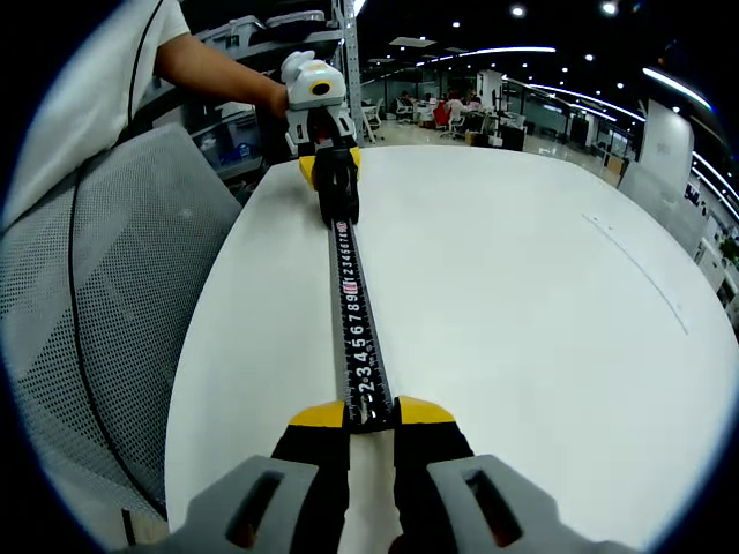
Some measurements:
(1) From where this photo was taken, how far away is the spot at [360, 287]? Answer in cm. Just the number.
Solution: 19
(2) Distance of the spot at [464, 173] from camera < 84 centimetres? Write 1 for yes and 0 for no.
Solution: 1
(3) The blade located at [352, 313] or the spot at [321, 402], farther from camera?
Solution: blade located at [352, 313]
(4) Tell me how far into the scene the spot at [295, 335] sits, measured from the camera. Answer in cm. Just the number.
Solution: 17
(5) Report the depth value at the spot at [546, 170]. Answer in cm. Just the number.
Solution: 50
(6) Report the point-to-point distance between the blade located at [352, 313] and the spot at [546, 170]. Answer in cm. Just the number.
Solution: 69
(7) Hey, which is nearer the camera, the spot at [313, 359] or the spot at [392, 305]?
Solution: spot at [313, 359]
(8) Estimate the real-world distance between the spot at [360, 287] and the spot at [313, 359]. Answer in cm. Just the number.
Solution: 7
